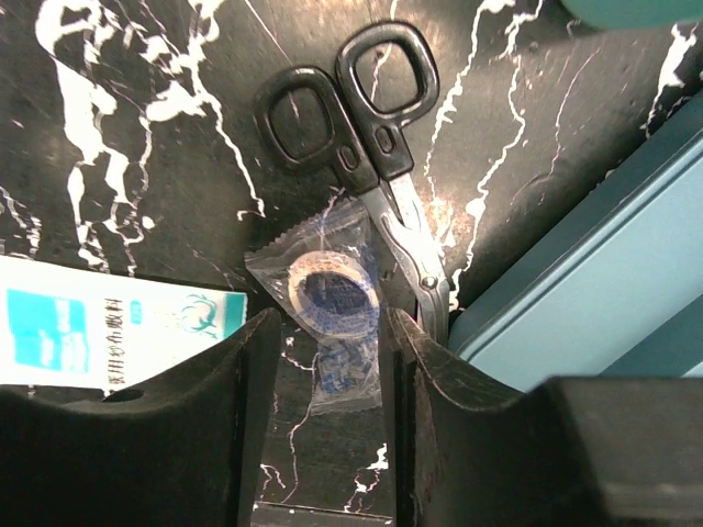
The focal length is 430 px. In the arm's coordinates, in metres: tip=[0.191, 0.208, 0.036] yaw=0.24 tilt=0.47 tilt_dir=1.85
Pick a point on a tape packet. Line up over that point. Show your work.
Tape packet: pixel (330, 291)
Going straight down, the gripper lands at: (329, 306)
Offset right in the image ≈ 0.000 m
Offset up in the image ≈ 0.006 m
Image right, in the arm's axes = (cos(yaw), sin(yaw)) = (cos(0.24), sin(0.24)) = (0.971, 0.238)
Image up, in the arm's axes = (-sin(yaw), cos(yaw)) = (-0.238, 0.971)
Move = offset right × image right + offset up × image up = 0.000 × (0.971, 0.238) + 0.006 × (-0.238, 0.971) = (-0.001, 0.006) m
Goal = tip + move = (0.191, 0.208) + (-0.001, 0.006) = (0.190, 0.214) m
Length of the move = √((-0.001)² + 0.006²) = 0.006 m
Already lined up (within 0.02 m)? 0.006 < 0.02, so yes
